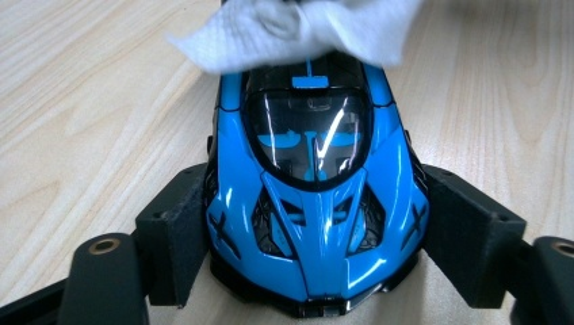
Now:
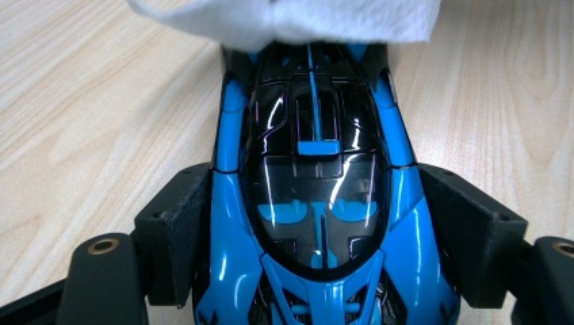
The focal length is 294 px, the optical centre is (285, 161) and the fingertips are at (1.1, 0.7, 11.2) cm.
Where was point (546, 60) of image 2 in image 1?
[537, 50]
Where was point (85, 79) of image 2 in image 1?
[99, 57]
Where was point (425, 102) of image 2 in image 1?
[423, 85]
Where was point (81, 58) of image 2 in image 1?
[94, 39]
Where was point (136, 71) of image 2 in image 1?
[147, 51]
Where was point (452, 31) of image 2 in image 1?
[449, 22]
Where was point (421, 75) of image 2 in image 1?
[421, 58]
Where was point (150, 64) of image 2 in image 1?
[161, 45]
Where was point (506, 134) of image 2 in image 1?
[499, 116]
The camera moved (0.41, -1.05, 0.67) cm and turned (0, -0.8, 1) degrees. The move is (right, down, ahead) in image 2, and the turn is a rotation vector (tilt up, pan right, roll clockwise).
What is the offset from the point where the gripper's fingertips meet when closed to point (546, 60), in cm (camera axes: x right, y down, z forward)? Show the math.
Match in image 1: (537, 50)
Lens distortion: small
Without the rotation = (537, 50) rotated by (0, 0.8, -1) degrees = (542, 44)
Shift in y = 44 − 60 = -16 px
Pixels from centre = 44 − 161 = -117 px
Depth = (focal length × move down − pixels from centre × move ahead) ÷ shift = (294 × (-1.05) − (-117) × 0.67) ÷ (-16) = (-308.7 − (-78.39)) ÷ (-16) = -230.31 ÷ (-16) = 14.4 cm
Right of the camera = (x − centre x) × depth ÷ focal length = (546 − 285) × 14.4 ÷ 294 = 12.8 cm
Down from the camera = (y − centre y) × depth ÷ focal length = (60 − 161) × 14.4 ÷ 294 = -4.9 cm
Offset = (right, down, depth) − fingertips = (12.8, -4.9, 14.4) − (1.1, 0.7, 11.2) = (11.7, -5.6, 3.2) cm
Between the fingers? no
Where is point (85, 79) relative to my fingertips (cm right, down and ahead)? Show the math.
Match in image 1: (99, 57)
Lens distortion: small
Without the rotation = (99, 57) rotated by (0, 0.8, -1) degrees = (103, 61)
Shift in x = 103 − 85 = 18 px
Pixels from centre = 103 − 285 = -182 px
Depth = (focal length × move right − pixels from centre × move ahead) ÷ shift = (294 × 0.41 − (-182) × 0.67) ÷ 18 = (120.54 − (-121.94)) ÷ 18 = 242.48 ÷ 18 = 13.5 cm
Right of the camera = (x − centre x) × depth ÷ focal length = (85 − 285) × 13.5 ÷ 294 = -9.2 cm
Down from the camera = (y − centre y) × depth ÷ focal length = (79 − 161) × 13.5 ÷ 294 = -3.8 cm
Offset = (right, down, depth) − fingertips = (-9.2, -3.8, 13.5) − (1.1, 0.7, 11.2) = (-10.3, -4.5, 2.3) cm
Between the fingers? no
